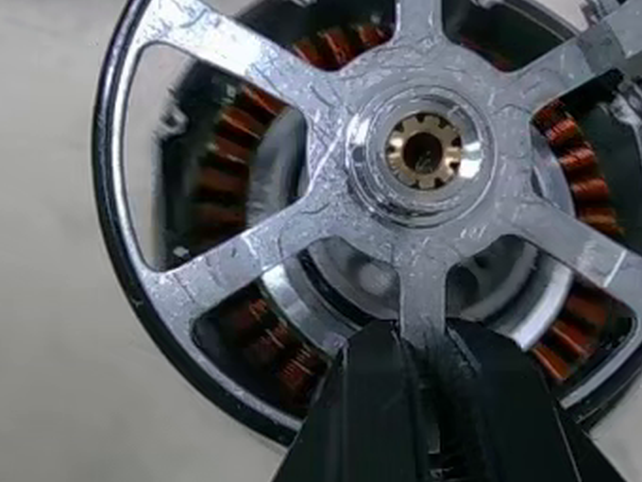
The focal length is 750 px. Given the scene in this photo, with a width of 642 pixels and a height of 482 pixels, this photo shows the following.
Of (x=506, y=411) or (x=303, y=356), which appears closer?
(x=506, y=411)

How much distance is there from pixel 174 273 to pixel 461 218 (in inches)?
1.49

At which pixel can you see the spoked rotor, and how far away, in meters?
[418, 154], 0.095 meters

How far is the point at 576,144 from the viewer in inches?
4.69

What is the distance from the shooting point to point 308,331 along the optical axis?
112 millimetres

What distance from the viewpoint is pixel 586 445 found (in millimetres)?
71

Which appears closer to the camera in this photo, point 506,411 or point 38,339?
point 506,411

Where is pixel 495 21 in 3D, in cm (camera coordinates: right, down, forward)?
(2.9, -3.5, 12.2)

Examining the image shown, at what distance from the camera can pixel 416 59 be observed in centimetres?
9.3

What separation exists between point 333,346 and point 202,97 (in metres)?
0.043

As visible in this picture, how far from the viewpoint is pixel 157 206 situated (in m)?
0.114

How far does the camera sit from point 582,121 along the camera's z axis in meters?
0.120

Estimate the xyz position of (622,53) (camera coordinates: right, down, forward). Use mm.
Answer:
(40, -24, 97)

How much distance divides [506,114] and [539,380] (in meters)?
0.035

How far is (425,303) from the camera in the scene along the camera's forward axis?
0.094 metres

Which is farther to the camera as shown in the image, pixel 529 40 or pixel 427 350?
pixel 529 40

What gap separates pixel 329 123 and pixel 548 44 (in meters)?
0.046

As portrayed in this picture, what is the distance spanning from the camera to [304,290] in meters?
0.110
